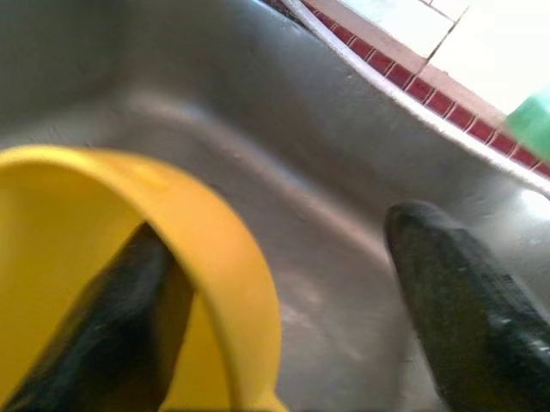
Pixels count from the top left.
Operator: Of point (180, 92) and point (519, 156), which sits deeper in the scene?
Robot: point (180, 92)
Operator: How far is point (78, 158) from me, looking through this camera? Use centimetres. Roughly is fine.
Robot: 7
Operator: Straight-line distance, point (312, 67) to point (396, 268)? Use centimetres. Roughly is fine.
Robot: 23
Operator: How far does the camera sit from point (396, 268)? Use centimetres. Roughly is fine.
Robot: 9
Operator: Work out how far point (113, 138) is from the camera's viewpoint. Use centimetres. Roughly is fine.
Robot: 32
